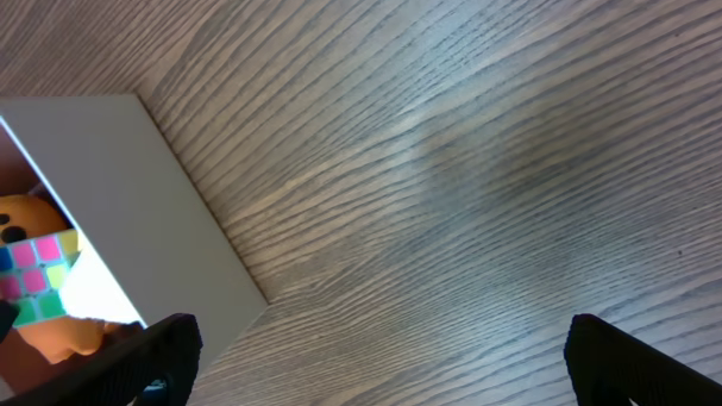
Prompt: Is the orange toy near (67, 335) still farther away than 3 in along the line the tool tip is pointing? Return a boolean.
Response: true

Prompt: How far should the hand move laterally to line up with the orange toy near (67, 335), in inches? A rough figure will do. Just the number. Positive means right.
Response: -9

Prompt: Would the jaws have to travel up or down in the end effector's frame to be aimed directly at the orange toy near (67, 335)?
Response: down

